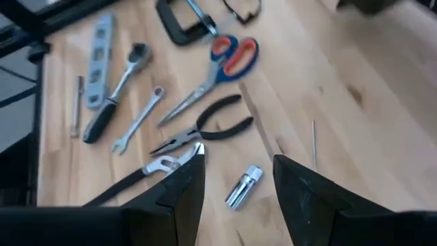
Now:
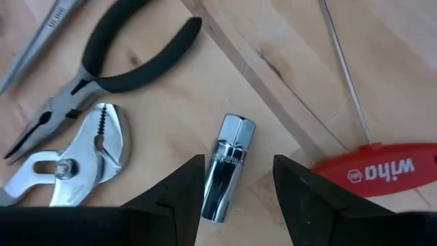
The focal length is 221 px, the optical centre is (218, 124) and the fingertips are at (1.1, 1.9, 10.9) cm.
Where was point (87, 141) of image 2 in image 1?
[187, 157]
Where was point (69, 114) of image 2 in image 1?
[183, 143]
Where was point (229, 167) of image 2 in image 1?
[246, 186]
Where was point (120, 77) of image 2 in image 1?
[209, 133]
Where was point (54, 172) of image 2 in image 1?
[170, 166]
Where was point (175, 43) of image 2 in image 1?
[239, 126]
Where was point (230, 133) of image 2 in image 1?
[251, 172]
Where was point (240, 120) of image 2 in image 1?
[257, 168]
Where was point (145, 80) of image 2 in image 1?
[219, 137]
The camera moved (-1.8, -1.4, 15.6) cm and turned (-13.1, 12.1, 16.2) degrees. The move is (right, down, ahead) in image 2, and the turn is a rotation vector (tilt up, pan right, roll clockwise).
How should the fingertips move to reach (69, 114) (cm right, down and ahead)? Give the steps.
Match in image 1: (183, 143)
Lens distortion: small
Without the rotation = (183, 143) rotated by (13.1, -12.1, -16.2) degrees = (133, 109)
Disparity in x = 133 − 69 = 64 px
Pixels from centre = 133 − 218 = -85 px
Depth = (focal length × move right − pixels from centre × move ahead) ÷ disparity = (221 × (-1.8) − (-85) × 15.6) ÷ 64 = (-397.8 − (-1326)) ÷ 64 = 928.2 ÷ 64 = 14.5 cm
Right of the camera ≈ -9.9 cm
Down from the camera ≈ -0.7 cm
From the fingertips = (right, down, depth) − fingertips = (-9.9, -0.7, 14.5) − (1.1, 1.9, 10.9) = (-11.0, -2.6, 3.6) cm
Between the fingers? no
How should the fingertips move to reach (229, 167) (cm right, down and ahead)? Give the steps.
Match in image 1: (246, 186)
Lens distortion: small
Without the rotation = (246, 186) rotated by (13.1, -12.1, -16.2) degrees = (208, 131)
Disparity in y = 131 − 167 = -36 px
Pixels from centre = 131 − 124 = 7 px
Depth = (focal length × move down − pixels from centre × move ahead) ÷ disparity = (221 × (-1.4) − 7 × 15.6) ÷ (-36) = (-309.4 − 109.2) ÷ (-36) = -418.6 ÷ (-36) = 11.6 cm
Right of the camera = (x − centre x) × depth ÷ focal length = (229 − 218) × 11.6 ÷ 221 = 0.6 cm
Down from the camera = (y − centre y) × depth ÷ focal length = (167 − 124) × 11.6 ÷ 221 = 2.3 cm
From the fingertips = (right, down, depth) − fingertips = (0.6, 2.3, 11.6) − (1.1, 1.9, 10.9) = (-0.5, 0.4, 0.7) cm
Between the fingers? yes
